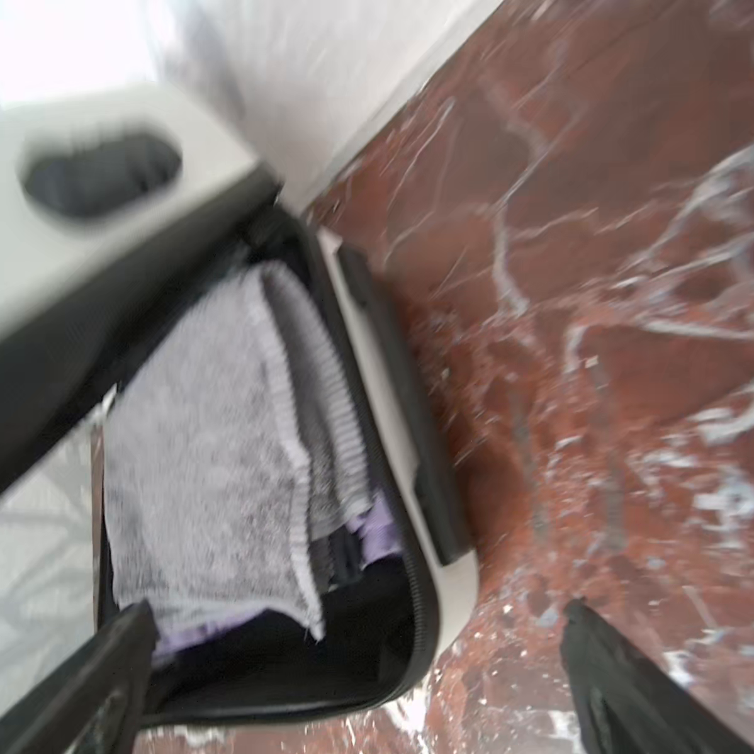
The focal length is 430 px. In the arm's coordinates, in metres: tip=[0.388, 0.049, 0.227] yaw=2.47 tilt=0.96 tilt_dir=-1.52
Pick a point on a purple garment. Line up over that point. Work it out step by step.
Purple garment: at (373, 525)
Going straight down, the gripper lands at: (600, 527)
Gap right in the image ≈ -0.110 m
Gap up in the image ≈ -0.001 m
Image right, in the arm's axes = (cos(yaw), sin(yaw)) = (cos(2.47), sin(2.47)) = (-0.783, 0.622)
Image up, in the arm's axes = (-sin(yaw), cos(yaw)) = (-0.622, -0.783)
Move = gap right × image right + gap up × image up = -0.110 × (-0.783, 0.622) + (-0.001) × (-0.622, -0.783) = (0.087, -0.068) m
New position = tip + move = (0.388, 0.049) + (0.087, -0.068) = (0.475, -0.019) m
Length of the move = √(0.087² + (-0.068)²) = 0.110 m
Lined up to begin with (within 0.02 m)? 0.110 ≥ 0.02, so no
